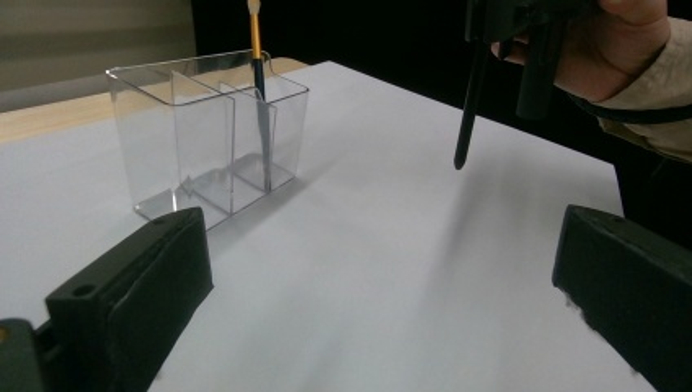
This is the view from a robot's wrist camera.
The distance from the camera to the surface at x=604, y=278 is 0.067m.
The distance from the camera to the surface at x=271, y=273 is 0.234m.
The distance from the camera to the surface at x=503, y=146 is 0.496m.
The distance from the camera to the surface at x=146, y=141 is 0.207m.
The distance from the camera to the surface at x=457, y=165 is 0.223m.
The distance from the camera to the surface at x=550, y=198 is 0.400m.
